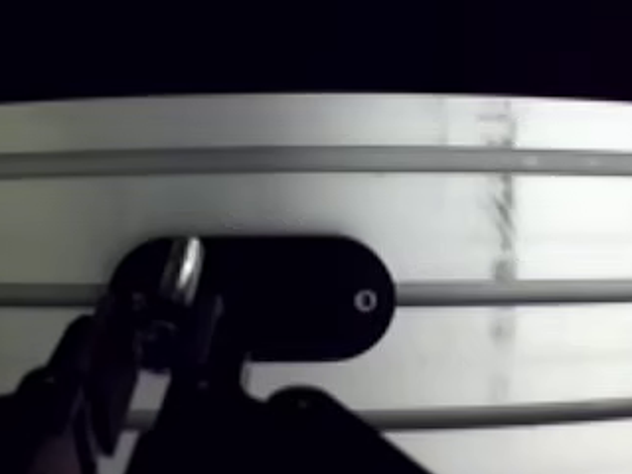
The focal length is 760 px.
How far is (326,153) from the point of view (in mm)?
278

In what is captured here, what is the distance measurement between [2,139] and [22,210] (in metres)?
0.029

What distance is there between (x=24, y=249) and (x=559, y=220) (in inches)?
8.07

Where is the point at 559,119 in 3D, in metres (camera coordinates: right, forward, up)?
(0.092, 0.275, 0.045)

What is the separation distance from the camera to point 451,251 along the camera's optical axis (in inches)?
11.01

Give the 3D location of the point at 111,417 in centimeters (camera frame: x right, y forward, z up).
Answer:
(-4.2, 15.0, -3.7)

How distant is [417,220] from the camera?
278 mm

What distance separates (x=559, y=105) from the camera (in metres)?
0.274

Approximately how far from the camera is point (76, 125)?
0.271 metres

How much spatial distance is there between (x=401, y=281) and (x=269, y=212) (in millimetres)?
55

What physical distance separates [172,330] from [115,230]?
116 mm

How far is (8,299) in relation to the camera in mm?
283

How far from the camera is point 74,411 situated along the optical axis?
0.128 meters

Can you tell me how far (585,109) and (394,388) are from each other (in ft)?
0.426

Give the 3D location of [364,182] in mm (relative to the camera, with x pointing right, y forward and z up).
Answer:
(18, 276, 20)

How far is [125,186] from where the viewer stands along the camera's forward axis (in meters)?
0.274

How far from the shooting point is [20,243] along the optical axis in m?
0.275

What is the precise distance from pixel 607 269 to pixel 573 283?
1.5cm
